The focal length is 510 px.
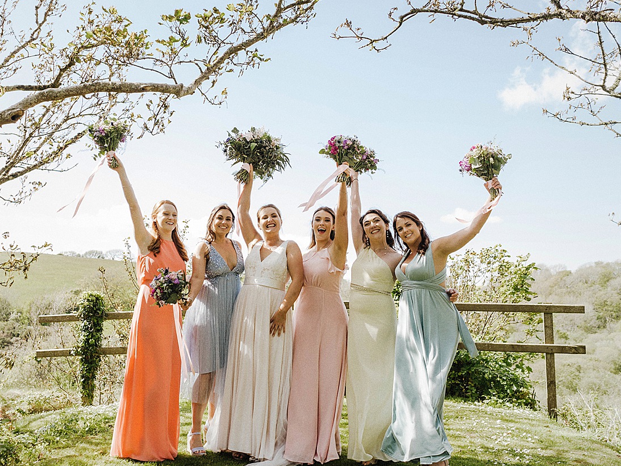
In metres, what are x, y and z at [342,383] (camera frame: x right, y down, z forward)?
(0.32, 1.57, 5.48)

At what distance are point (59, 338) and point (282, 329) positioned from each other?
9.64 m

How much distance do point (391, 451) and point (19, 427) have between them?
4.71m

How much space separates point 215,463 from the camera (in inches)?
205

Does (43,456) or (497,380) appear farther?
(497,380)

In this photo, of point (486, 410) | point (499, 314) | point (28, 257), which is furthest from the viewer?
point (499, 314)

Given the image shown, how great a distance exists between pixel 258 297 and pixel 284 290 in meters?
0.31

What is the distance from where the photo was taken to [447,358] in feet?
16.8

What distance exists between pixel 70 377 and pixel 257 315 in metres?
7.87

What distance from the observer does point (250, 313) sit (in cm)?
539

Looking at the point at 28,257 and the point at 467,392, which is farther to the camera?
the point at 467,392

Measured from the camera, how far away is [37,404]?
9.23 metres

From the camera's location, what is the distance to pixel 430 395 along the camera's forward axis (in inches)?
197

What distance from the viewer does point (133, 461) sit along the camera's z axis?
5167mm

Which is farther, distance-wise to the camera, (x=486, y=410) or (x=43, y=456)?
(x=486, y=410)

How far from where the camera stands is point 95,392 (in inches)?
400

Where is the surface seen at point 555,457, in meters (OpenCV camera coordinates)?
(2.66, 2.46, 5.99)

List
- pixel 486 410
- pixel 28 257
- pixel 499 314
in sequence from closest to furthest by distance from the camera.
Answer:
pixel 28 257, pixel 486 410, pixel 499 314

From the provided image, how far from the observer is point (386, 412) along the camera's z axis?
5310 millimetres

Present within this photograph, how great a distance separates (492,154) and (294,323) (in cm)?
274

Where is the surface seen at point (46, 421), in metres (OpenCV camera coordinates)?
(-3.62, 2.58, 6.79)

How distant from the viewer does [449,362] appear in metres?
5.11

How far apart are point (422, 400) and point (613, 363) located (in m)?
11.0
